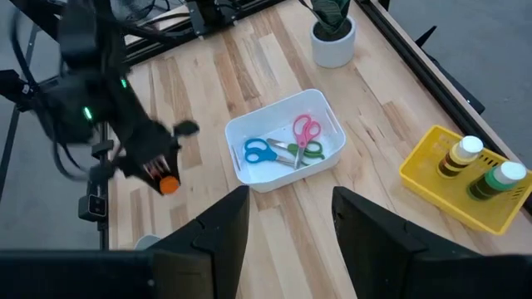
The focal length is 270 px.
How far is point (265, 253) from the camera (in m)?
0.48
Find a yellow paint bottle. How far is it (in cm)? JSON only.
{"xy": [464, 152], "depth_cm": 38.5}
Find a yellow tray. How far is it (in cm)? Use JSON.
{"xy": [488, 215], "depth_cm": 42.2}
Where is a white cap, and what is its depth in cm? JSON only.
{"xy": [510, 173], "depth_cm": 35.4}
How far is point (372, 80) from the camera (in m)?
0.58
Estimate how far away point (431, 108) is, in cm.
52.7
